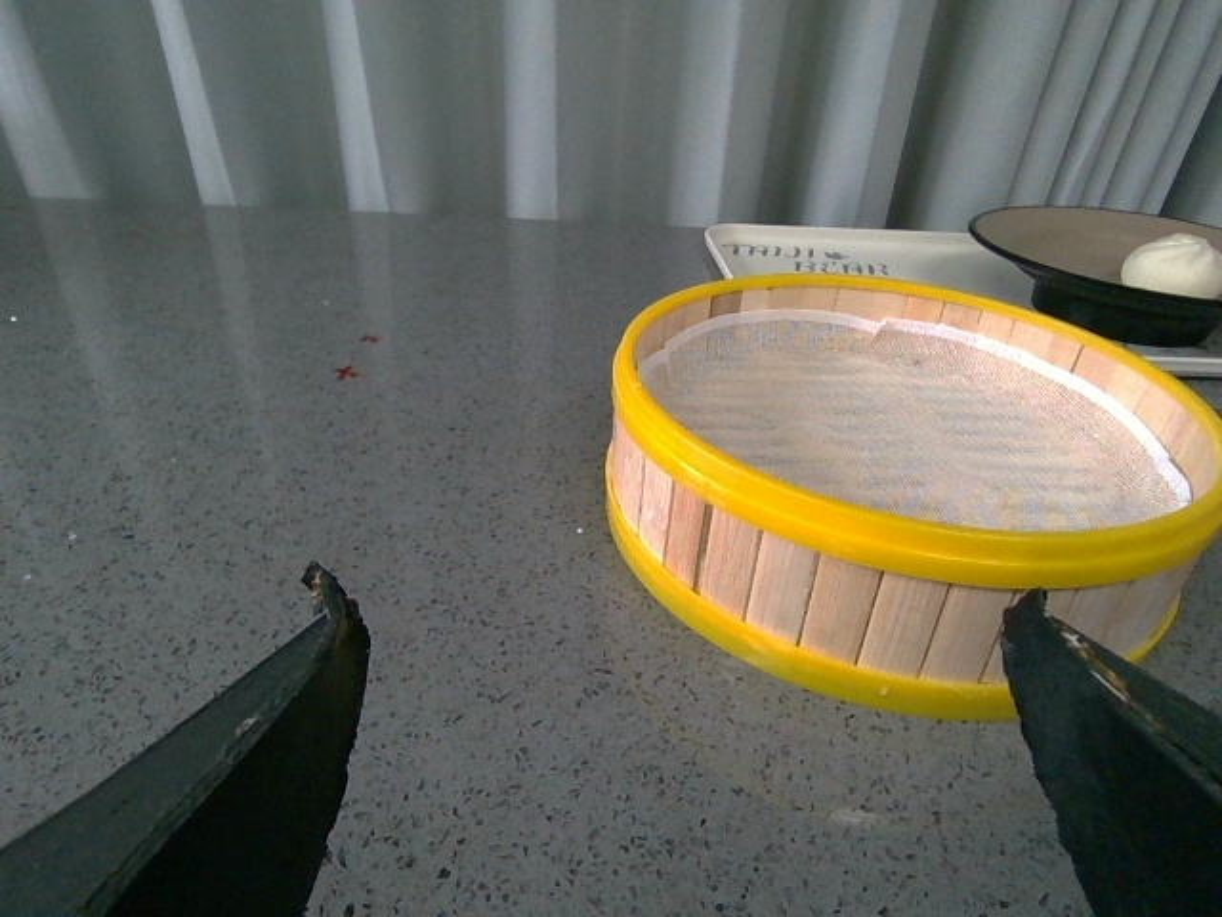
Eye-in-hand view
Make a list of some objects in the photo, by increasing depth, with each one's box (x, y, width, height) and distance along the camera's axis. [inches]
- yellow rimmed wooden basket: [605, 275, 617, 445], 8.6 in
- white tray: [705, 224, 517, 154], 26.7 in

